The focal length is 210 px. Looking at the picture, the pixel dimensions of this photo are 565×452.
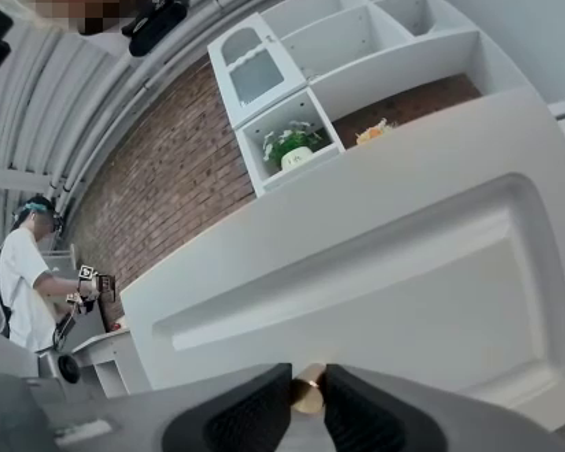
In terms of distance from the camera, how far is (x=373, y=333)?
89 millimetres

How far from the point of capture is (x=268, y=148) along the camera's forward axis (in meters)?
0.700

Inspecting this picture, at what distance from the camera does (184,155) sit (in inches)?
51.31

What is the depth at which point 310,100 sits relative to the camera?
2.233 ft

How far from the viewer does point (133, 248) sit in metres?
1.445

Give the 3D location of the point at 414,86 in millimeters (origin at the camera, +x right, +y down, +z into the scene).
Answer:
(544, -626, 722)

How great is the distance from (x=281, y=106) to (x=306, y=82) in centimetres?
11.2

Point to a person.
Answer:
[26,277]

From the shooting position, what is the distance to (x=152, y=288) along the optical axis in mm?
148

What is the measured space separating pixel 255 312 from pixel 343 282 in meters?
0.056

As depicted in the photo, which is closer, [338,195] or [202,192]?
[338,195]

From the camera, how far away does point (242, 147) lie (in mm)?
714

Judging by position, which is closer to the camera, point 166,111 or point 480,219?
point 480,219

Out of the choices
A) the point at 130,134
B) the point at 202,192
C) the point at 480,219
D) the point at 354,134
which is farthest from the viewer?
the point at 130,134

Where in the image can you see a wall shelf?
(306, 74)

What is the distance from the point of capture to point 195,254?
0.134 metres

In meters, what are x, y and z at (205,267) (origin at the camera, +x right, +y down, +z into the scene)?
(-0.050, 0.026, 0.129)

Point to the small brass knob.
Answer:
[309,386]

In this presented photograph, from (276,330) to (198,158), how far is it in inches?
52.60

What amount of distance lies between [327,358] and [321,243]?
6.3cm
